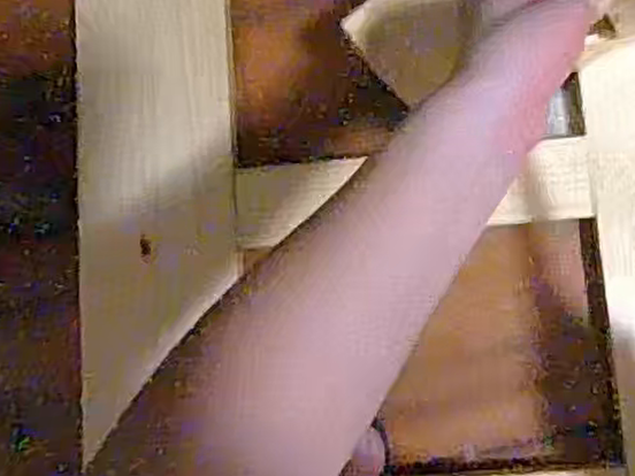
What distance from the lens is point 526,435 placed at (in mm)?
534

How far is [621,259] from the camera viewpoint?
515mm

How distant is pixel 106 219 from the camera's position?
56.5 centimetres

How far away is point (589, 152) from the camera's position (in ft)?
1.70

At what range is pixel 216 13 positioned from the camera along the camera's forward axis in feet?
1.86

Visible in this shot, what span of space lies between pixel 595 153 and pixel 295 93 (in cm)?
22.4

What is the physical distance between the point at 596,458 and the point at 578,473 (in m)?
0.02

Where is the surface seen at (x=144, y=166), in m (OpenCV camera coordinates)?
(-0.125, -0.054, 0.568)

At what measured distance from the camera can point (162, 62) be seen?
57.0cm

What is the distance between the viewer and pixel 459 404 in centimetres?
54.3

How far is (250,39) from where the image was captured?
0.57 metres

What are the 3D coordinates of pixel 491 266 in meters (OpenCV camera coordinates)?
(0.127, 0.020, 0.548)

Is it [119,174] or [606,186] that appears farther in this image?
[119,174]

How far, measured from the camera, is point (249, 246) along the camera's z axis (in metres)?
0.54

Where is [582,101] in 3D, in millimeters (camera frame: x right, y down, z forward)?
(190, -97, 520)

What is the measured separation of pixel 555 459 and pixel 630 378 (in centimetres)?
7.6

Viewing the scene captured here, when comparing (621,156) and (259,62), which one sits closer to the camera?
(621,156)

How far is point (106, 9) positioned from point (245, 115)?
130mm

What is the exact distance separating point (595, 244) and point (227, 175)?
271 millimetres

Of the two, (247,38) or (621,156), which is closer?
(621,156)

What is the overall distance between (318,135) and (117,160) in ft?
0.48
